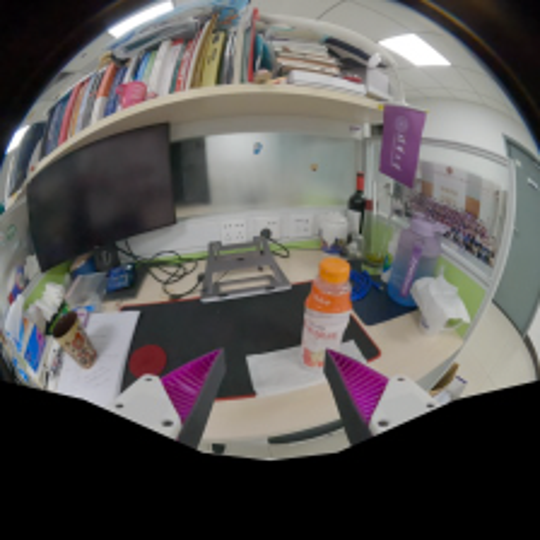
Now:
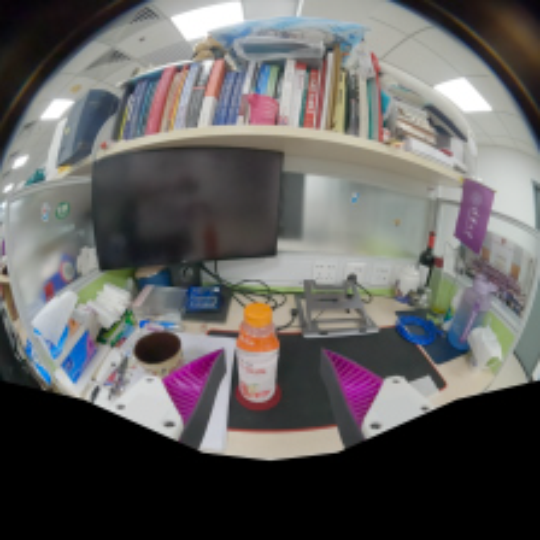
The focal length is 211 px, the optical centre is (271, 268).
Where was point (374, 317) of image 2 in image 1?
[289, 272]
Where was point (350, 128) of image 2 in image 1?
[223, 80]
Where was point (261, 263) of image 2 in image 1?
[168, 233]
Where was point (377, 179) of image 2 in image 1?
[282, 126]
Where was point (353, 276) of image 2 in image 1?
[266, 230]
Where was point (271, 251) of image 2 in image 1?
[172, 220]
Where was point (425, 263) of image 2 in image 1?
[355, 208]
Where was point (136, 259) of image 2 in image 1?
[64, 254]
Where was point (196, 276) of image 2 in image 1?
[114, 257]
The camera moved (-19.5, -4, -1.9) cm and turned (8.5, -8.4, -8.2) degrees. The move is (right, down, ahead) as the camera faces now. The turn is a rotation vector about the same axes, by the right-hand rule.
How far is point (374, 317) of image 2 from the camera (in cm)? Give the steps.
Same point in image 1: (289, 272)
Lens distortion: too large to triangulate
Estimated depth ≈ 61.6 cm
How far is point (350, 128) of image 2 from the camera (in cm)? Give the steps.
Same point in image 1: (223, 80)
Lens distortion: too large to triangulate
Estimated depth ≈ 40.7 cm
